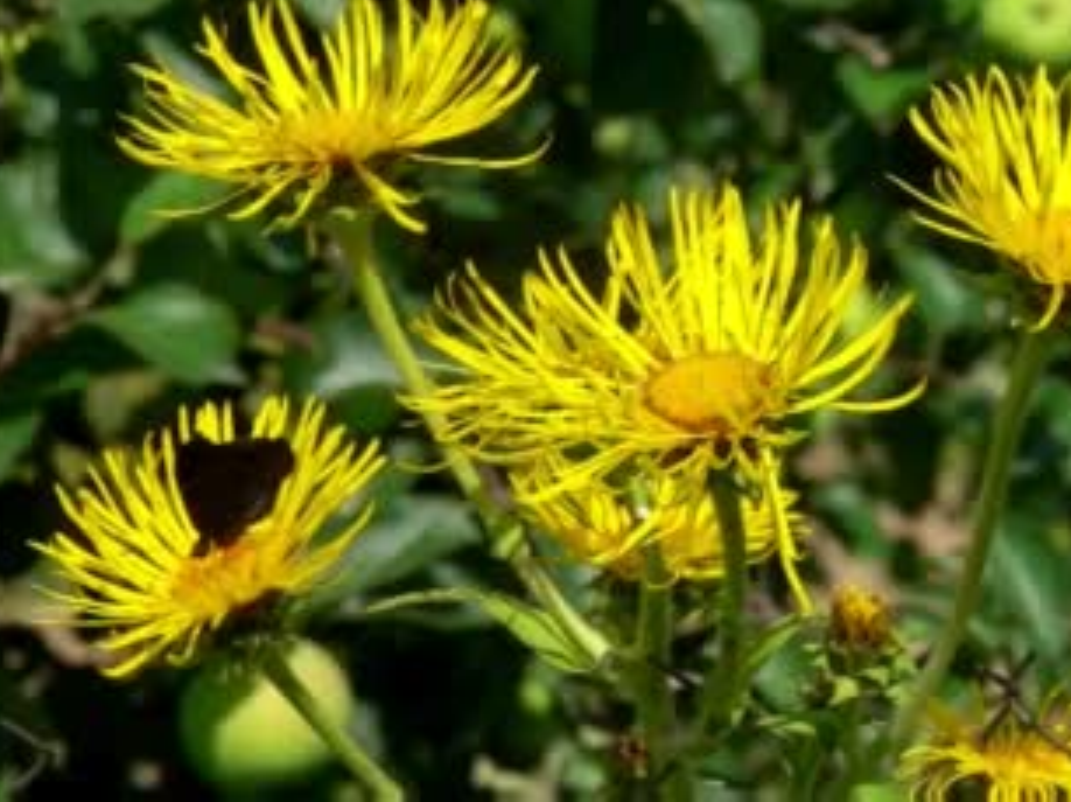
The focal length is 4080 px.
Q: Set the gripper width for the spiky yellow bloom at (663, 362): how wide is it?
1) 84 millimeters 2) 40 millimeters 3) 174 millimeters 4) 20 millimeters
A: 1)
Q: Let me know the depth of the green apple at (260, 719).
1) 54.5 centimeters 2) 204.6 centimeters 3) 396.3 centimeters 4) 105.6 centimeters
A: 4)
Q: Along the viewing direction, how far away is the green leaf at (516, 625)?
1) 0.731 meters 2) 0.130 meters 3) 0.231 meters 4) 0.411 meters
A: 1)
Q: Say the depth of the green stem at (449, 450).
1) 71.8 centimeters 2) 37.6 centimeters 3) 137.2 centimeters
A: 1)
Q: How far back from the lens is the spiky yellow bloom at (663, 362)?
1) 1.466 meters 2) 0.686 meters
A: 2)
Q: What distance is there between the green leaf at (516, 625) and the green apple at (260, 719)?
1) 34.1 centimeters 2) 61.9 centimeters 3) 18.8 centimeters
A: 1)
